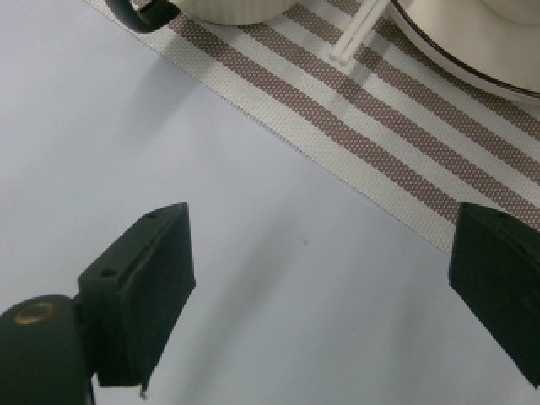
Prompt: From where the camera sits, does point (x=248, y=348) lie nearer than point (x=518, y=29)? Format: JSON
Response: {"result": true}

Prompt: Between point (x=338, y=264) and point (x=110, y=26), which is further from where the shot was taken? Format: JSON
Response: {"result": "point (x=110, y=26)"}

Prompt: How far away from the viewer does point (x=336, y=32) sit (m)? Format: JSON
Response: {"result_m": 0.195}

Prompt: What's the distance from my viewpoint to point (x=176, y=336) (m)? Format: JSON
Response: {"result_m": 0.153}

